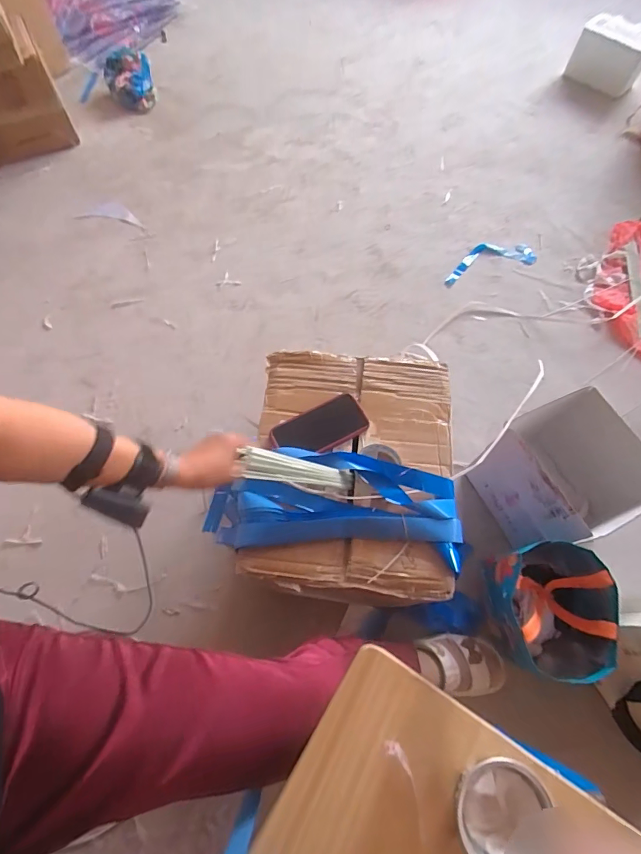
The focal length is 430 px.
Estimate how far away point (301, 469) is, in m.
0.608
